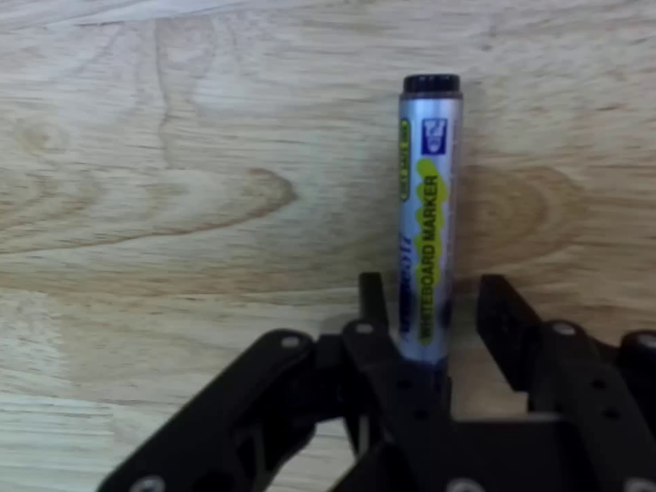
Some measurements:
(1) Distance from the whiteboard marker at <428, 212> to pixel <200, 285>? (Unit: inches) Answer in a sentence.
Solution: The distance of pixel <200, 285> from the whiteboard marker at <428, 212> is about 3.8in.
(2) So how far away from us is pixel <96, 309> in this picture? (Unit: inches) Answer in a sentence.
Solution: From the look of it, pixel <96, 309> is 8.4in from the camera.
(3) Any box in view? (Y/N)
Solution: N
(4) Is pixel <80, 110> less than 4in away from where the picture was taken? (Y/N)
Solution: N
